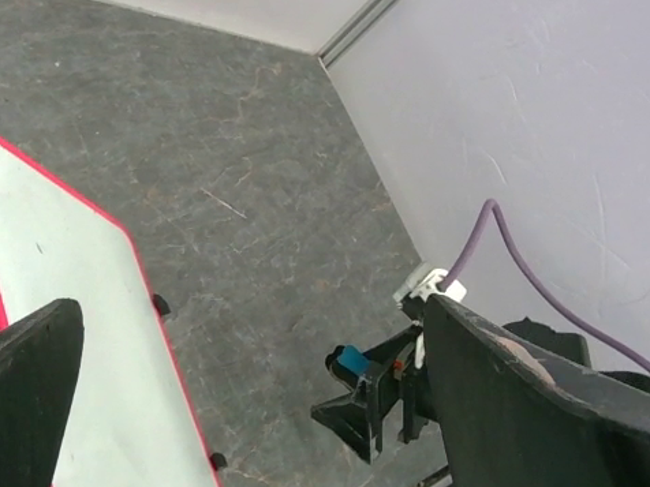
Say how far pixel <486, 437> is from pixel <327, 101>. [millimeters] about 955 mm
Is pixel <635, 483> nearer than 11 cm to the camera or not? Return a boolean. true
